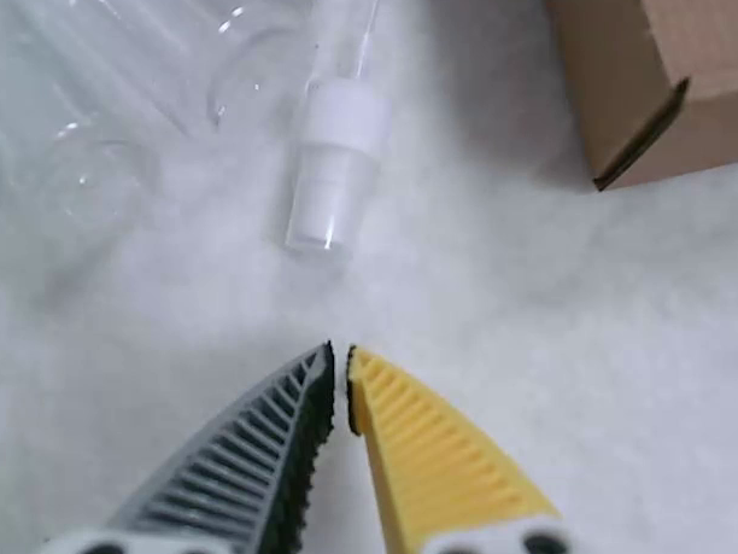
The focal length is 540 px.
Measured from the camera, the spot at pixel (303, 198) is 14.3 cm away.
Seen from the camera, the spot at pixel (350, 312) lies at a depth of 14.8 cm.
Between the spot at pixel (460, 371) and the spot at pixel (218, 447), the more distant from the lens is the spot at pixel (460, 371).
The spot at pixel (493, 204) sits 14.8 cm from the camera.
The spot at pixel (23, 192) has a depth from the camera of 16.7 cm.
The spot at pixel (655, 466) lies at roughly 13.2 cm from the camera.
